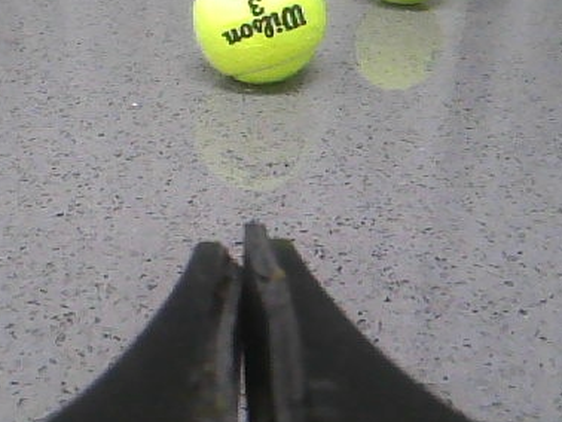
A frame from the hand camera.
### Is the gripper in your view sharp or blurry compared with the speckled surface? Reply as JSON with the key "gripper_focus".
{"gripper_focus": "blurry"}

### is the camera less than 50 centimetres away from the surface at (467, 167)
yes

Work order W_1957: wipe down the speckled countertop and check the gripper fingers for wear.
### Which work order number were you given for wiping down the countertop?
W_1957

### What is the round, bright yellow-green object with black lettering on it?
A tennis ball

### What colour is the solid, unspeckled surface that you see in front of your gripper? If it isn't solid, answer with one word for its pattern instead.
Speckled

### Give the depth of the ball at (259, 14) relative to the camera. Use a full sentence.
The photo places the ball at (259, 14) at a depth of 34 centimetres.

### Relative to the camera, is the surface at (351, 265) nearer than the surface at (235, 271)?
no

